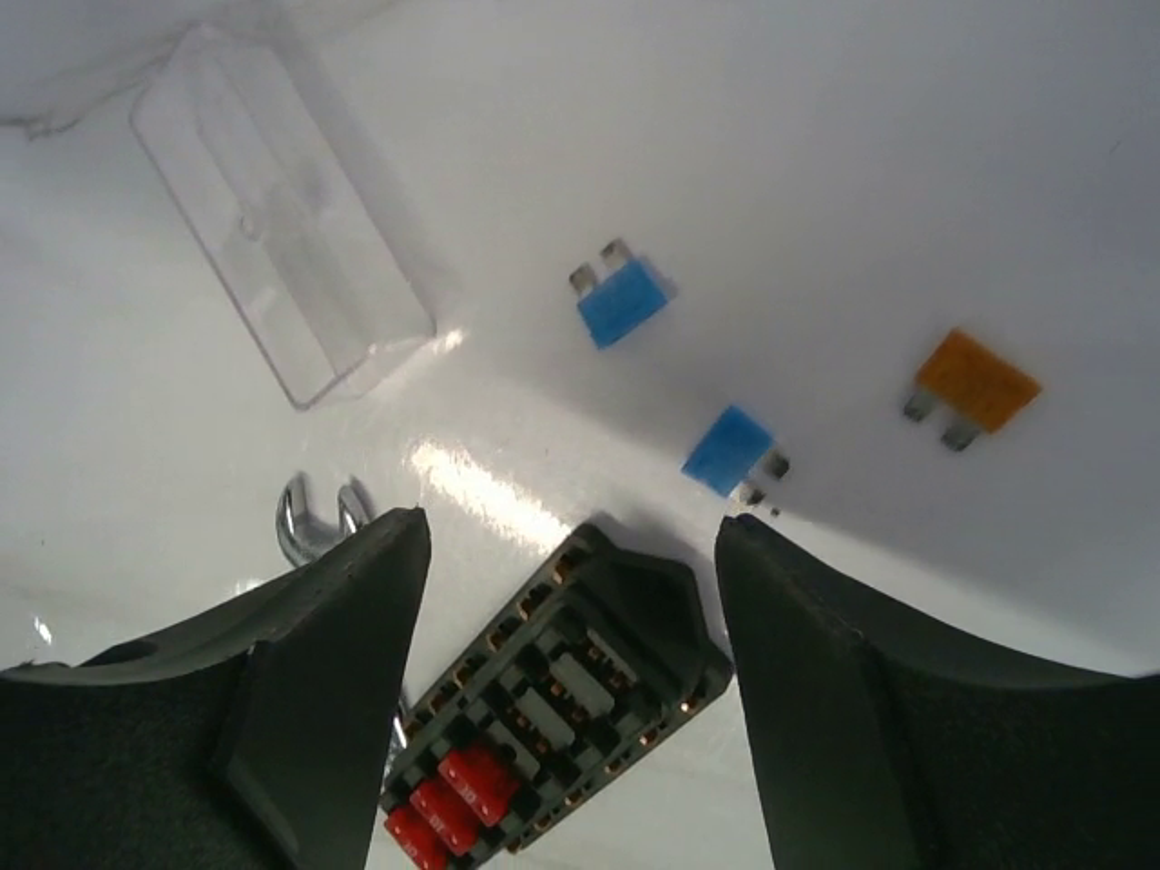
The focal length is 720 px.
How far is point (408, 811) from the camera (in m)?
0.188
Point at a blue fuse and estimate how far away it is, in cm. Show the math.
Pixel: (618, 303)
Opposite edges: (582, 315), (646, 267)
Size in the image = √((646 - 582)² + (315 - 267)²) = 80 px
Real size ≈ 1.9 cm
Distance from the camera = focal length × real size / size in the image = 720 × 1.9 / 80 = 17.1 cm
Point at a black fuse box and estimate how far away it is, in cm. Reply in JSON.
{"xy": [599, 660], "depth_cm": 16.6}
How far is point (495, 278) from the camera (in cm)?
17.7
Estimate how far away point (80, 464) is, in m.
0.274
